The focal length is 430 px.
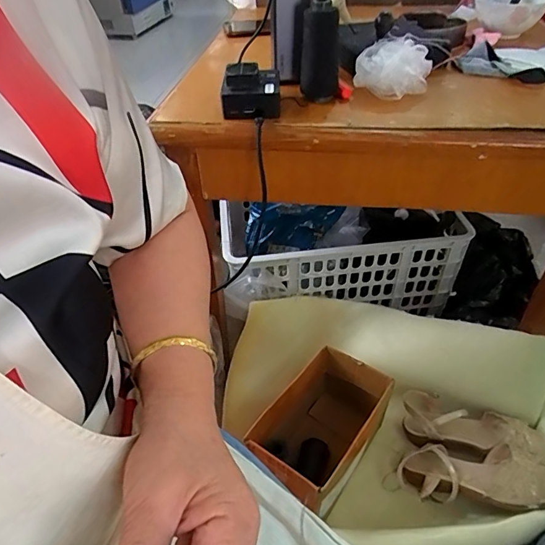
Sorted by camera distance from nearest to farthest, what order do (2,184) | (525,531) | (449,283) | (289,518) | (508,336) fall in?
(2,184) → (289,518) → (525,531) → (508,336) → (449,283)

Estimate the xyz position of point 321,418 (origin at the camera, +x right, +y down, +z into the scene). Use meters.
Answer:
(0.094, 0.280, 0.842)

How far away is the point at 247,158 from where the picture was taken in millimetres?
551

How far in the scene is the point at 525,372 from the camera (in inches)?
28.95

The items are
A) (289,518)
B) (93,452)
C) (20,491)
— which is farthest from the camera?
(289,518)

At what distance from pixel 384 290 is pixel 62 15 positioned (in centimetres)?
81.7

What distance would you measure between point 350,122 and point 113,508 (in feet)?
1.467

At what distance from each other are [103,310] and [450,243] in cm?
71.3

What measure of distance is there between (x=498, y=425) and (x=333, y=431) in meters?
0.292

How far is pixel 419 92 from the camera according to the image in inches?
21.93

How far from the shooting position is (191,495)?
0.722ft

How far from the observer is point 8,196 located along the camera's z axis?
0.175 m

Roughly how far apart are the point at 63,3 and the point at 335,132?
361mm

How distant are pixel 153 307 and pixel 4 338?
0.431 ft

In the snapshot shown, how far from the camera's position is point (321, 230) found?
35.10 inches

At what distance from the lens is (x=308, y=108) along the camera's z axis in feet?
1.799

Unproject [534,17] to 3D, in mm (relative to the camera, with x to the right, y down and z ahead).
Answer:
(414, -404, 678)

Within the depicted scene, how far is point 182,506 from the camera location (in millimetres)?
218

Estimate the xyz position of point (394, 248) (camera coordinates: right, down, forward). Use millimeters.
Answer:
(233, -46, 824)

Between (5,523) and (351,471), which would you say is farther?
(351,471)

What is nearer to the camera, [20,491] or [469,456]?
[20,491]

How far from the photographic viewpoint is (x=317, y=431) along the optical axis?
2.763ft

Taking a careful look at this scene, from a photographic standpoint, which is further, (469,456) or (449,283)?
(449,283)
